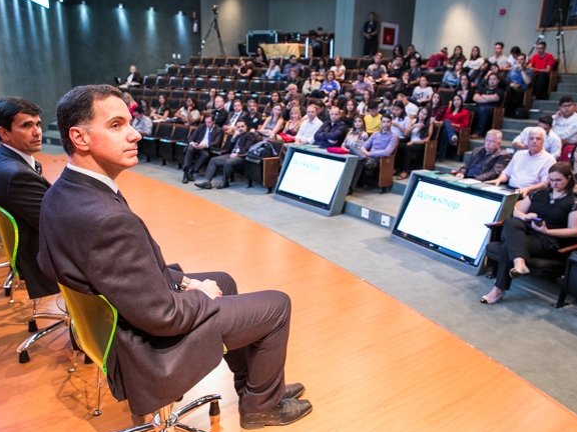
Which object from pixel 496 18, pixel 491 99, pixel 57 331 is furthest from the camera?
pixel 496 18

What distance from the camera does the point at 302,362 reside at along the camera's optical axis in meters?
2.25

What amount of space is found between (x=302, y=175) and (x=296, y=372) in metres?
3.52

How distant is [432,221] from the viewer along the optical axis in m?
3.98

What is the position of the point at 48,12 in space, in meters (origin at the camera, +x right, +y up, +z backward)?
(-5.93, 5.04, -11.47)

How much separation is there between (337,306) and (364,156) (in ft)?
9.92

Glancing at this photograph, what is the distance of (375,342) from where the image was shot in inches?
96.2

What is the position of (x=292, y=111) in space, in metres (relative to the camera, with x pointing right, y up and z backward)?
(0.05, 1.52, -6.68)

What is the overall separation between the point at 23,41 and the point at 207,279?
10331mm

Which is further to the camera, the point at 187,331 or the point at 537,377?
the point at 537,377

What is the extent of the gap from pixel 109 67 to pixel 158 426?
1396 centimetres

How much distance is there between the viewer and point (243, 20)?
15.6m

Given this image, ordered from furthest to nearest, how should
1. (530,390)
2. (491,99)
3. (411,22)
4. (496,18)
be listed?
(411,22) > (496,18) > (491,99) > (530,390)

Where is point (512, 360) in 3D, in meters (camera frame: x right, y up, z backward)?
(1.20, -0.77, -2.43)

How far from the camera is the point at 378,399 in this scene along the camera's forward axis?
2.00 m

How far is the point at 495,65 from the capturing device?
7138 millimetres

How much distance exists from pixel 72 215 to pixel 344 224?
367cm

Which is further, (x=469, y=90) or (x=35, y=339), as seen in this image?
(x=469, y=90)

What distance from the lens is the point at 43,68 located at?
10.7 meters

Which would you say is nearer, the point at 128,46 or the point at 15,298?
the point at 15,298

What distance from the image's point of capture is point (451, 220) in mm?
3844

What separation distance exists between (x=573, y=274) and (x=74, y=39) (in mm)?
13865

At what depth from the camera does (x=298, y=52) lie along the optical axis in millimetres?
12545
